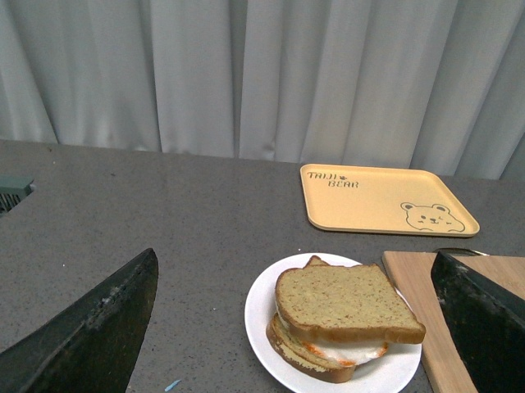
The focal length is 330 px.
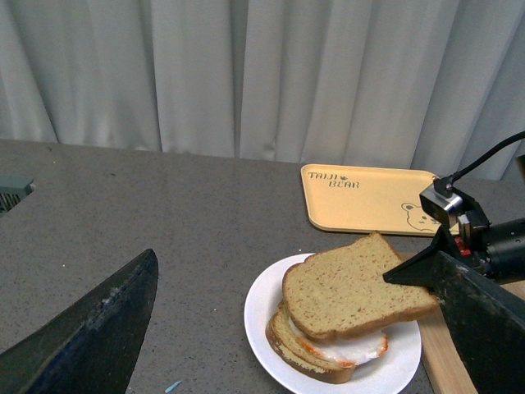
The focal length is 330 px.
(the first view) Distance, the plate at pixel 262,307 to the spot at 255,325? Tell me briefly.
approx 0.028 m

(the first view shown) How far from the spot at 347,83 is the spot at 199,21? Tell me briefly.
Approximately 0.310 m.

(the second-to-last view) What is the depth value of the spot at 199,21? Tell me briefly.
It's about 0.613 m away.

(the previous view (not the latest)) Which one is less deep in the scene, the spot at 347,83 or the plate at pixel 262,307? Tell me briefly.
That would be the plate at pixel 262,307.

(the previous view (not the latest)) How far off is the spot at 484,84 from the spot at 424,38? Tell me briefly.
0.166 m or so.

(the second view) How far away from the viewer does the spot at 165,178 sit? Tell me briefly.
Looks like 0.680 m.

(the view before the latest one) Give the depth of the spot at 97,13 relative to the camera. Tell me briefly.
Maybe 0.606 m.

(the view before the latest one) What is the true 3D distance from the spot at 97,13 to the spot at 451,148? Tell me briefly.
I get 0.779 m.

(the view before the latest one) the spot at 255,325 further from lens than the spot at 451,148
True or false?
false

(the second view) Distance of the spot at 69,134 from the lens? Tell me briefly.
I'd say 0.785 m.

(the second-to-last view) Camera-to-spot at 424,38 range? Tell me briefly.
That's 0.606 m.

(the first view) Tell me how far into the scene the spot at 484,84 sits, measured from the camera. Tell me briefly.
Roughly 0.649 m.

